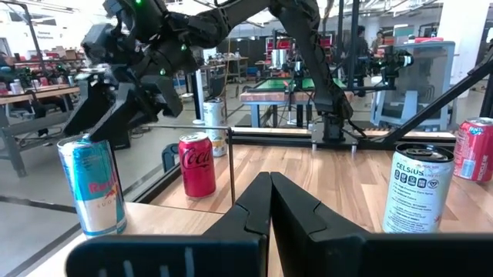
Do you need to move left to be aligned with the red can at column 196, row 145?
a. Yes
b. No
a. Yes
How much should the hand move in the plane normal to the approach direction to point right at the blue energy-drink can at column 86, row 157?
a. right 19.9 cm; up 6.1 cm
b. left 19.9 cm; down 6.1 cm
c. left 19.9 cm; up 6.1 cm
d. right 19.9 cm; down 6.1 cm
b. left 19.9 cm; down 6.1 cm
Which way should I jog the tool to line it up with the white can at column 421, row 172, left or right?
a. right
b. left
a. right
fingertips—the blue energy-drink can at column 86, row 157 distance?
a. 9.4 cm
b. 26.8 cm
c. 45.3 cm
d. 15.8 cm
b. 26.8 cm
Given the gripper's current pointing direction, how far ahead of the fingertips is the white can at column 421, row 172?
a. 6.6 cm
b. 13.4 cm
b. 13.4 cm
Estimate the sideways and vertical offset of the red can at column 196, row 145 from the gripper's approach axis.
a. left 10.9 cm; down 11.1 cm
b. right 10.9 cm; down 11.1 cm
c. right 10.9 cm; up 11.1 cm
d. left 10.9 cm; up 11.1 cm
a. left 10.9 cm; down 11.1 cm
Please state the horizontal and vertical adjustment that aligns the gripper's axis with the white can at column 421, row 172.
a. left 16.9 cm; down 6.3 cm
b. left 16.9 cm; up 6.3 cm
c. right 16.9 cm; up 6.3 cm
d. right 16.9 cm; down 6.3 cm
d. right 16.9 cm; down 6.3 cm
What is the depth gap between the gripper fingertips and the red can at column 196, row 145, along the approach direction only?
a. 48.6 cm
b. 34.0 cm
b. 34.0 cm
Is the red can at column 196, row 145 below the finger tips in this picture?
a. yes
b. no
b. no
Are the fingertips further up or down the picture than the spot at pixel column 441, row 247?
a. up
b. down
a. up
